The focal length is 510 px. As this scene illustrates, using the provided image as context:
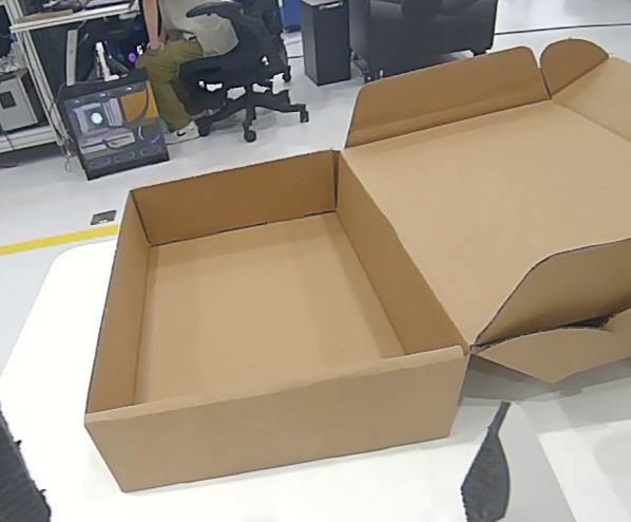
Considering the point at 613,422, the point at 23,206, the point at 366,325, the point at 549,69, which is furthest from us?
the point at 23,206

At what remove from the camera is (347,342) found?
1.262 feet

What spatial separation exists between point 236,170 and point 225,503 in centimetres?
34.7

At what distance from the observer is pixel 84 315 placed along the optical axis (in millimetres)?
443

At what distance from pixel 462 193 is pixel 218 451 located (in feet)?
0.887

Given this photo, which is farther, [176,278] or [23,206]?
[23,206]

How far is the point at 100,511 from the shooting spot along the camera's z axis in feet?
0.869

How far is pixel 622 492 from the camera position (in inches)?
10.55

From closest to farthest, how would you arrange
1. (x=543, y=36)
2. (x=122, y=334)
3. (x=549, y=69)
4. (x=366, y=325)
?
(x=122, y=334)
(x=366, y=325)
(x=549, y=69)
(x=543, y=36)

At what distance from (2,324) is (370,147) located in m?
1.661

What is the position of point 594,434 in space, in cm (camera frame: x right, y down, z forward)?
(16.5, 10.1, 30.1)

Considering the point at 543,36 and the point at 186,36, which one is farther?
the point at 543,36

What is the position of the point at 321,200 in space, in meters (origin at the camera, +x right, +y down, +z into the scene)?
(0.005, -0.061, 0.560)

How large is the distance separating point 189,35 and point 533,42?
239.9cm

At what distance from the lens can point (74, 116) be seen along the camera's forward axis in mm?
2664

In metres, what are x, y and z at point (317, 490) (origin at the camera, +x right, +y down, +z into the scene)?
(0.003, 0.130, 0.274)

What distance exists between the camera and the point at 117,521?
26.0 centimetres

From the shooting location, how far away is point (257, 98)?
322.9cm

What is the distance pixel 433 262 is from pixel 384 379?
0.362 feet

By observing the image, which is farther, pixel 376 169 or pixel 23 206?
pixel 23 206

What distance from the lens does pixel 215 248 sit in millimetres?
516

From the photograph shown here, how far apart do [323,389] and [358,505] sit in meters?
0.070

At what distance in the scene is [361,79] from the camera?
370.3cm
